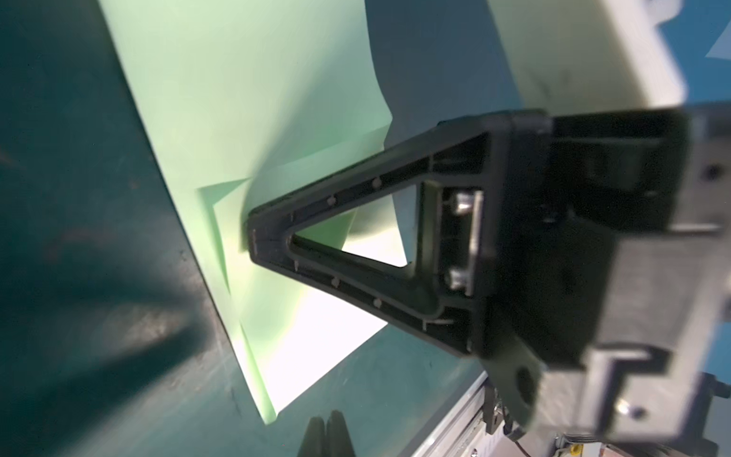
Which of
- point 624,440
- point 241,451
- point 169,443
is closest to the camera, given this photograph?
point 624,440

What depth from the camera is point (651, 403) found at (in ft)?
0.226

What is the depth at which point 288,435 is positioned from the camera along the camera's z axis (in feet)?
0.482

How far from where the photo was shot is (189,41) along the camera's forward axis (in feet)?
0.281

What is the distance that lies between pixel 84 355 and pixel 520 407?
11.6 centimetres

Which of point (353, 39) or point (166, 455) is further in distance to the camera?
point (353, 39)

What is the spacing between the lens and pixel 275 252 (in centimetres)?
10.7

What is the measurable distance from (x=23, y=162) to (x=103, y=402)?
0.219 ft

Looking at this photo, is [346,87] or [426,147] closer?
[426,147]

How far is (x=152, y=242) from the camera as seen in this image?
8.8 cm

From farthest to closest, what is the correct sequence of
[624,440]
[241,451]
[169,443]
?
[241,451] > [169,443] > [624,440]

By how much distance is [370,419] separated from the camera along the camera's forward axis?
19.7 cm

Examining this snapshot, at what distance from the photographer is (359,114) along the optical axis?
0.140m

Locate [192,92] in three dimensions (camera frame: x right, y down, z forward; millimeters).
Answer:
(-51, -37, 89)

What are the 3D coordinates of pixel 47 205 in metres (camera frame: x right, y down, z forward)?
(-0.078, -0.005, 0.069)

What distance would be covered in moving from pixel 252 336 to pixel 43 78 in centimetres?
9.6

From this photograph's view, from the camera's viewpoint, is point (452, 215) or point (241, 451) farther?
point (241, 451)

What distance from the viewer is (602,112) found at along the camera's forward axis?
78 millimetres

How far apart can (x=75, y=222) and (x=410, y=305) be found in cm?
9.4

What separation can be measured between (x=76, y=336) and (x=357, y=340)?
0.402ft

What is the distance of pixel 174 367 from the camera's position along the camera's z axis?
10.0 cm

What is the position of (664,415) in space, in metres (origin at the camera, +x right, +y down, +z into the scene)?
(0.058, 0.034, 0.070)
